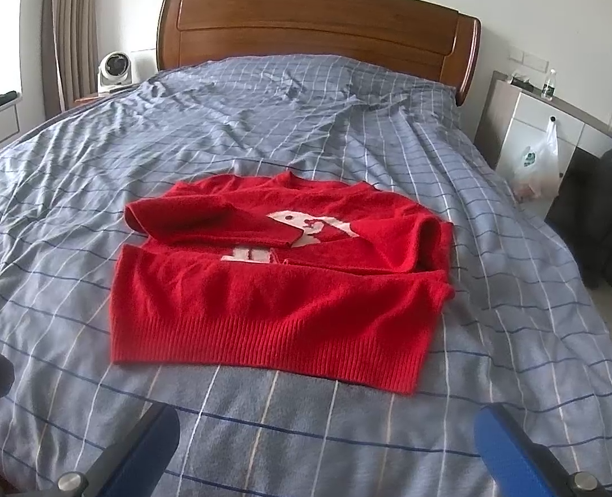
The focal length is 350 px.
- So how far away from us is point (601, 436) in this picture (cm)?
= 20.6
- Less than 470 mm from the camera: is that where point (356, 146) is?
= no
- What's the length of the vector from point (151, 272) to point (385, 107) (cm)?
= 121.1
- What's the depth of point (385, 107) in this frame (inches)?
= 50.4
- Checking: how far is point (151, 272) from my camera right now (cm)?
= 32.3
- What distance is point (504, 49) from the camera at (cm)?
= 154.0
